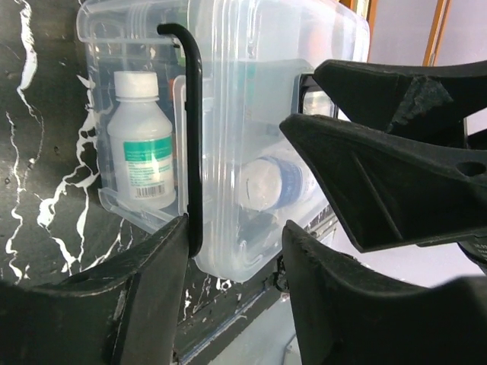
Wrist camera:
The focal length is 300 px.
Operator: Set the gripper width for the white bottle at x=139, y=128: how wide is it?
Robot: 1.6in
